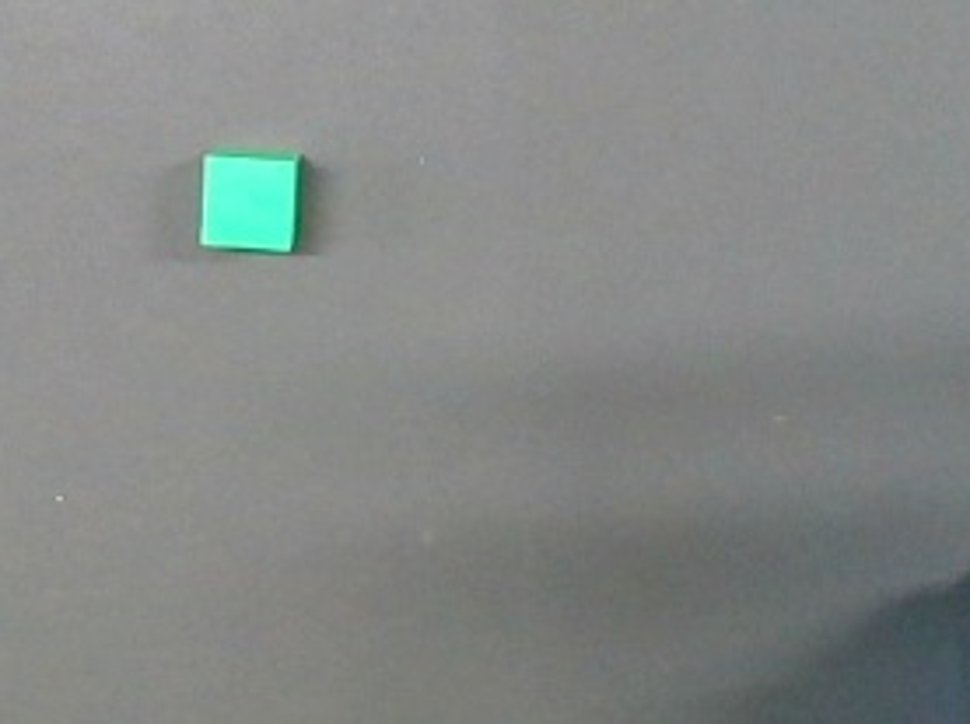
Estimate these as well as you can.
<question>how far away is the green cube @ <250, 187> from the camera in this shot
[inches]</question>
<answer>20.7</answer>
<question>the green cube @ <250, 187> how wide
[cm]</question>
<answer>3.7</answer>
